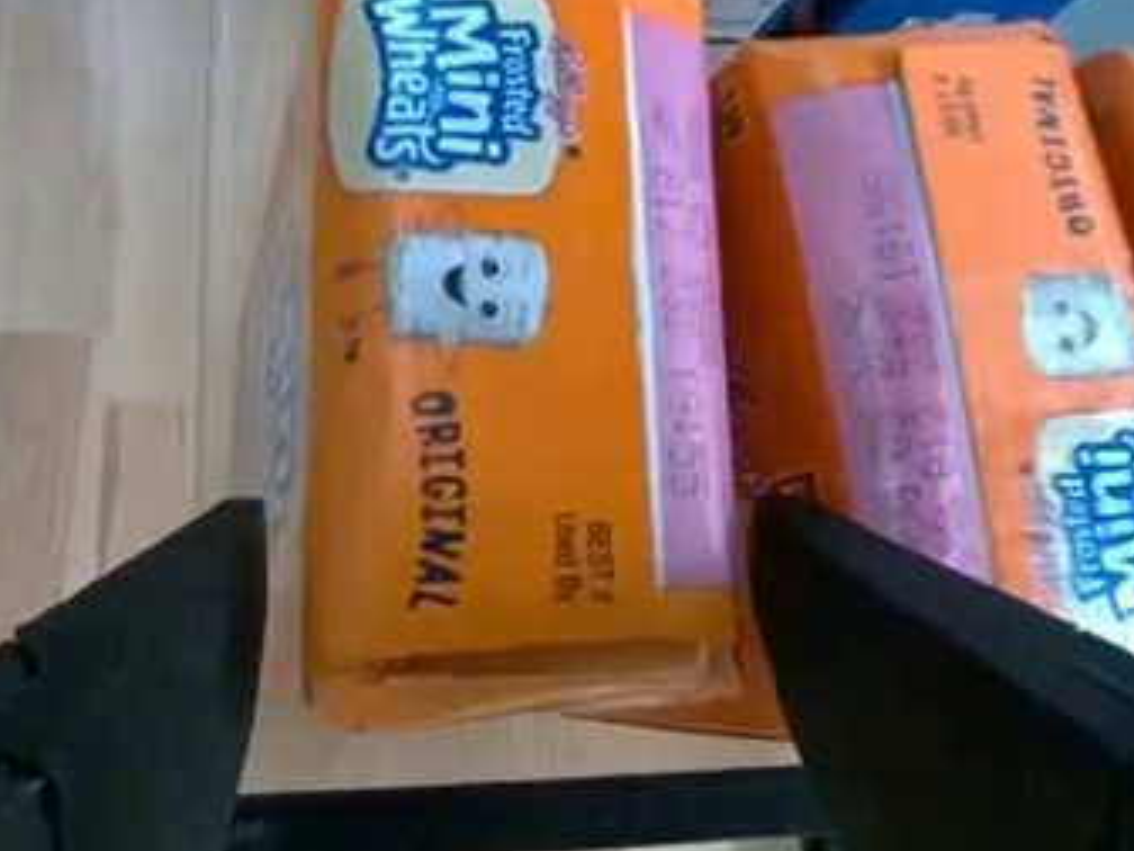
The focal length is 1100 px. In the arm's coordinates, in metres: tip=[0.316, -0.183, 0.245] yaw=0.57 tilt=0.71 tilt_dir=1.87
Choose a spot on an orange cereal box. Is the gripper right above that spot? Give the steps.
Orange cereal box: at (484, 430)
Going straight down, the gripper lands at: (525, 537)
Error right in the image ≈ -0.009 m
Error up in the image ≈ 0.006 m
Image right, in the arm's axes = (cos(yaw), sin(yaw)) = (cos(0.57), sin(0.57)) = (0.842, 0.540)
Image up, in the arm's axes = (-sin(yaw), cos(yaw)) = (-0.540, 0.842)
Move = error right × image right + error up × image up = -0.009 × (0.842, 0.540) + 0.006 × (-0.540, 0.842) = (-0.011, 0.000) m
Target = tip + move = (0.316, -0.183) + (-0.011, 0.000) = (0.305, -0.183) m
Distance to move = √((-0.011)² + 0.000²) = 0.011 m
Lined up (within 0.02 m)? 0.011 < 0.02, so yes
